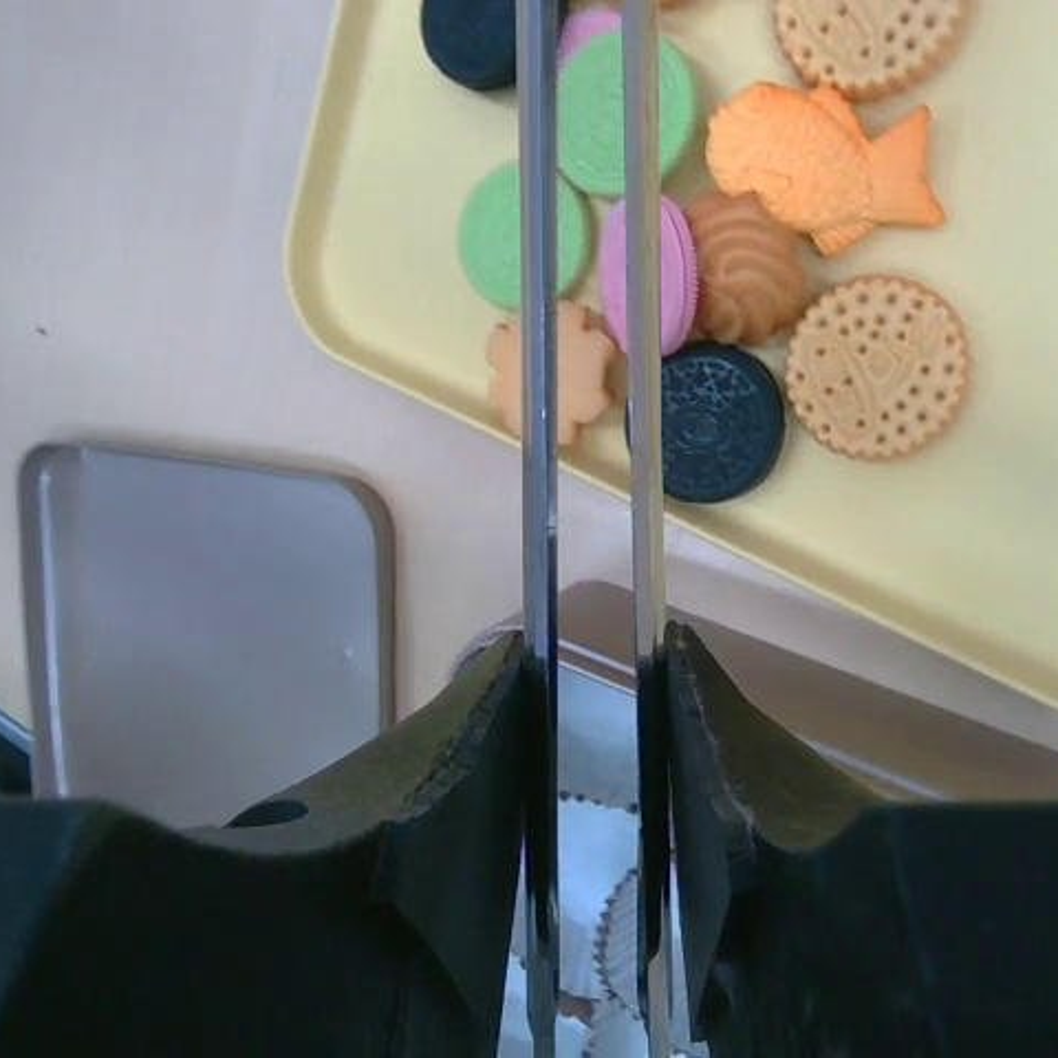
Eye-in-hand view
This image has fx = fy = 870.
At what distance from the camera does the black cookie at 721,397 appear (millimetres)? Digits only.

245

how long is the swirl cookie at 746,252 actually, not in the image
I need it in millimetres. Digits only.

39

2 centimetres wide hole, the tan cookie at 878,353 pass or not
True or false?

False.

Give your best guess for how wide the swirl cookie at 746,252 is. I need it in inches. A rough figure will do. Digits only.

1

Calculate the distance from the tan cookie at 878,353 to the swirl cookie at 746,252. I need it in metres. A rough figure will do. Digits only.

0.04

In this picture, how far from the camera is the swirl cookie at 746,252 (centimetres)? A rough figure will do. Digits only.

23

